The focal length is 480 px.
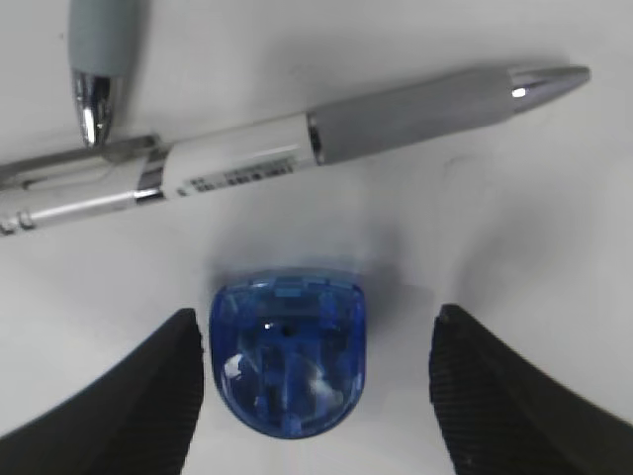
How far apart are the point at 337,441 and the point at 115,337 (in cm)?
7.2

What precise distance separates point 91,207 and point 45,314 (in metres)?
0.04

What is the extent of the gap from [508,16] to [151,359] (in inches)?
3.75

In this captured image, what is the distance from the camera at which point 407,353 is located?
0.13 m

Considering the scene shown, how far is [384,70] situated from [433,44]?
0.036ft

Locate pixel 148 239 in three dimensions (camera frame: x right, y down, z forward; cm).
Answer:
(-4.2, 0.5, 11.9)

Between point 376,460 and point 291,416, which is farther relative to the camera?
point 376,460

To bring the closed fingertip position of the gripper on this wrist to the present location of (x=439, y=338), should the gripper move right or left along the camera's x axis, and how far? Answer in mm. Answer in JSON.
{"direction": "right", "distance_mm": 28}

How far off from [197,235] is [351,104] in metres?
0.05

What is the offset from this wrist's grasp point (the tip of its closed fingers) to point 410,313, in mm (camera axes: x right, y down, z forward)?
(25, -1, 6)

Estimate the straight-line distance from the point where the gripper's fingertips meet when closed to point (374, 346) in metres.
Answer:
0.02

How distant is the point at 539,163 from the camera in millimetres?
109

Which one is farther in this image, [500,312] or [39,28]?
[500,312]

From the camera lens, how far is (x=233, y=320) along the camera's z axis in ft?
0.37

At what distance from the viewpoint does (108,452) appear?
0.07 metres

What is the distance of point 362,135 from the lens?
9.8 cm

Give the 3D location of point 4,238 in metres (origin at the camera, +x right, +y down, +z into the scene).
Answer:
(-0.077, 0.005, 0.120)

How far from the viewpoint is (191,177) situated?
102 mm

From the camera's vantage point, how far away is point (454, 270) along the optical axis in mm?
121

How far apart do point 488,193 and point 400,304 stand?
36mm

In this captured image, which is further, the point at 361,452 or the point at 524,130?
the point at 361,452

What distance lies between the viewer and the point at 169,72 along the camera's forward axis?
103 millimetres

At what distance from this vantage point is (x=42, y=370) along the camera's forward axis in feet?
0.46

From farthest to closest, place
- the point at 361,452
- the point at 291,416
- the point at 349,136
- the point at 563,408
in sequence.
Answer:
the point at 361,452, the point at 291,416, the point at 349,136, the point at 563,408

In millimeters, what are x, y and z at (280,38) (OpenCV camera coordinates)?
(-8, -37, 99)

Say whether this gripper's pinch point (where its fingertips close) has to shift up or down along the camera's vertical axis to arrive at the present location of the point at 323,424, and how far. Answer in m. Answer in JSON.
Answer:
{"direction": "down", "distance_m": 0.025}

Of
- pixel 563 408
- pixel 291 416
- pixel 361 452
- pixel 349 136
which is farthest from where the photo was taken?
pixel 361 452
